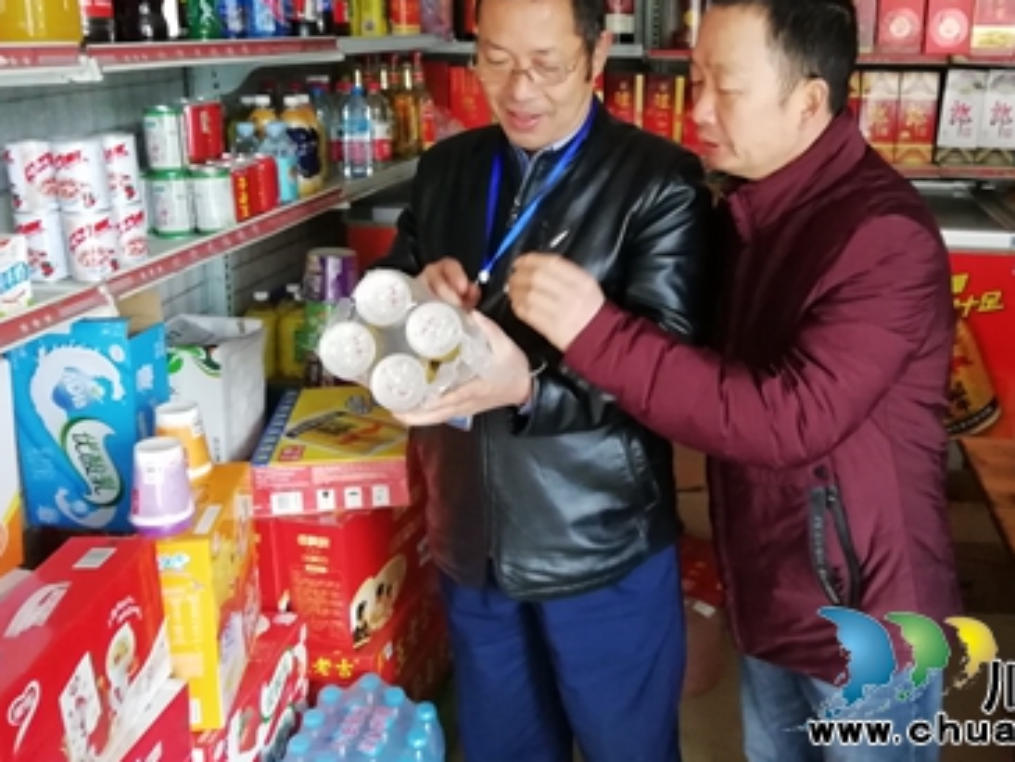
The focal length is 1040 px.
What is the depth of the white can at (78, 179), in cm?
151.2
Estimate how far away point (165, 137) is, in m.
1.824
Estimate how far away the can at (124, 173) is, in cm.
158.5
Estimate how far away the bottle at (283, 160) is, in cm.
216.0
